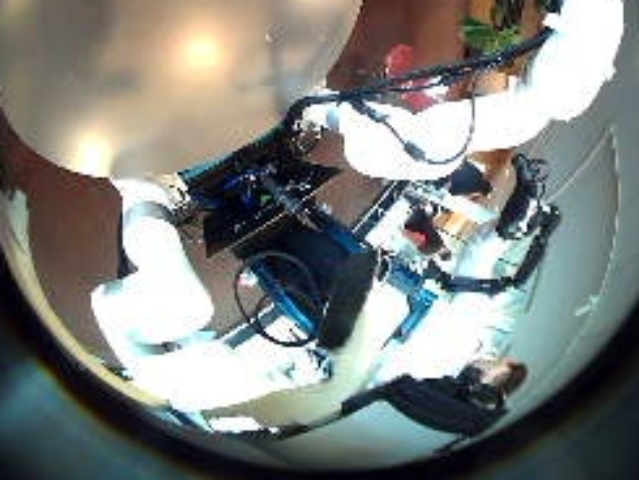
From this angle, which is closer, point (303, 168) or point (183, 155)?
point (183, 155)

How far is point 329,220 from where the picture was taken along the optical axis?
859 mm

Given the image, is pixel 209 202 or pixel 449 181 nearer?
pixel 209 202

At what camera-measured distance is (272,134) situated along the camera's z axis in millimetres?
443

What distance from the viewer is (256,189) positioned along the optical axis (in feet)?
1.594

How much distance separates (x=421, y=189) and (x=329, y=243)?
3210 mm

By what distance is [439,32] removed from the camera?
1.549 m

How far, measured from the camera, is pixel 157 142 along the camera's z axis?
24.8cm

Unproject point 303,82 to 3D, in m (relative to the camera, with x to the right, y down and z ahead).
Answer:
(-0.039, -0.313, 0.319)

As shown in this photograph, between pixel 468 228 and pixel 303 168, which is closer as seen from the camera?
pixel 303 168

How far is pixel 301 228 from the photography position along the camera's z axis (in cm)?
92.1

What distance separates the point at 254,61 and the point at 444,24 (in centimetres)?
394.9

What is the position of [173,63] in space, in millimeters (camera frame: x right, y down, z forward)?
(-227, -205, 167)

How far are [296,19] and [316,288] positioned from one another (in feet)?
2.488

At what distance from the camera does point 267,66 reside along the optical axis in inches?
9.80

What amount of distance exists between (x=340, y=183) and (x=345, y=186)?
0.156 m

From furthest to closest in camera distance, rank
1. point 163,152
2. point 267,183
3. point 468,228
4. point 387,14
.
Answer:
1. point 468,228
2. point 387,14
3. point 267,183
4. point 163,152

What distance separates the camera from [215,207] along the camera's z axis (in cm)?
53.0

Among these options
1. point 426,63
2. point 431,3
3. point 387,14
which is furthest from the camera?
point 426,63

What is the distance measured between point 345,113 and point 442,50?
3.821 m

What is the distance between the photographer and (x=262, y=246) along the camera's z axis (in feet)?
2.807

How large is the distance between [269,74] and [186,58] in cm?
15.7

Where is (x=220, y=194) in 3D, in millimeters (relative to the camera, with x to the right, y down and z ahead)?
(-263, -96, 511)
